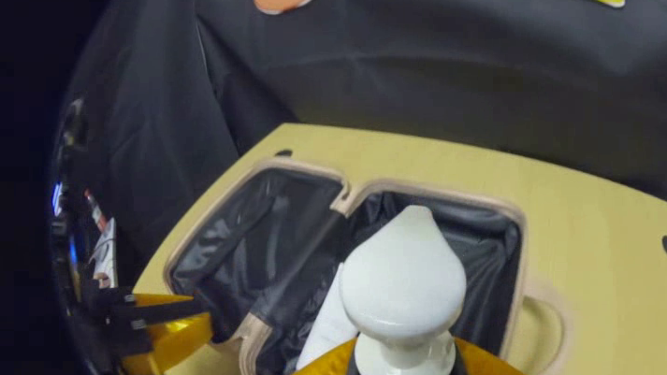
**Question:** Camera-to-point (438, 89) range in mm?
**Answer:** 468 mm

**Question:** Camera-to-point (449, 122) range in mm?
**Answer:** 508 mm

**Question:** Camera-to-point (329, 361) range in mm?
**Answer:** 112 mm

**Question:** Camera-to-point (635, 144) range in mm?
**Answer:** 366 mm

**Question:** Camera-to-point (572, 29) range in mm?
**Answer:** 326 mm

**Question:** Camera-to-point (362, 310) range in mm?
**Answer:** 75 mm

